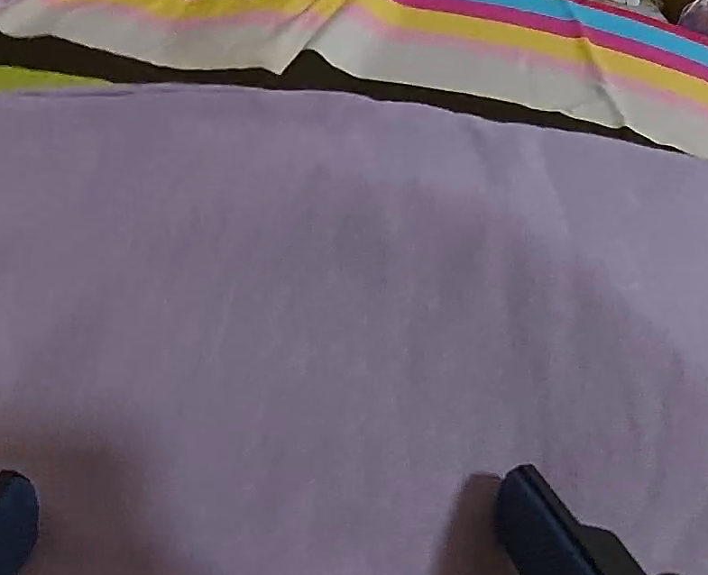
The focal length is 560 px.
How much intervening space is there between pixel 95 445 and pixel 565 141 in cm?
19.1

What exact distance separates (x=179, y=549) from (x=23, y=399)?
0.060 meters

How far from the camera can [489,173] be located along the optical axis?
17.7 cm

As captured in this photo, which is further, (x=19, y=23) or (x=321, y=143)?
(x=19, y=23)

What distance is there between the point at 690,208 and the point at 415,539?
0.537 feet

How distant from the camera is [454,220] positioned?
16.3 centimetres

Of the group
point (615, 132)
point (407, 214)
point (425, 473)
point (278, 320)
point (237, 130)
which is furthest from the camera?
point (615, 132)

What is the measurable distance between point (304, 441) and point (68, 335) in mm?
73

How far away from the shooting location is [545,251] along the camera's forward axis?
0.512ft

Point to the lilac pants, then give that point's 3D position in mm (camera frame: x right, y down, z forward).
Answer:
(290, 305), at (-16, 5, 145)

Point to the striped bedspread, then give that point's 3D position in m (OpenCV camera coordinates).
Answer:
[632,60], at (0.194, -0.154, 0.324)

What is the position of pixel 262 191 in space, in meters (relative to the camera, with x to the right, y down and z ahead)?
(-0.028, -0.030, 0.170)

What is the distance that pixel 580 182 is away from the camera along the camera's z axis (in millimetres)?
185

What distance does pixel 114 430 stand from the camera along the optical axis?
0.398 feet

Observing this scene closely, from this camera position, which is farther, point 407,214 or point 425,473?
point 407,214

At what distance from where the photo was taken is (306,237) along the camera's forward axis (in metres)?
0.159

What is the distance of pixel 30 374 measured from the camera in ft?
0.428

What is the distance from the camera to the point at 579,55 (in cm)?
31.5

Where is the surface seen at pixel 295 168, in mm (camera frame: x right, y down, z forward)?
(-18, -38, 175)
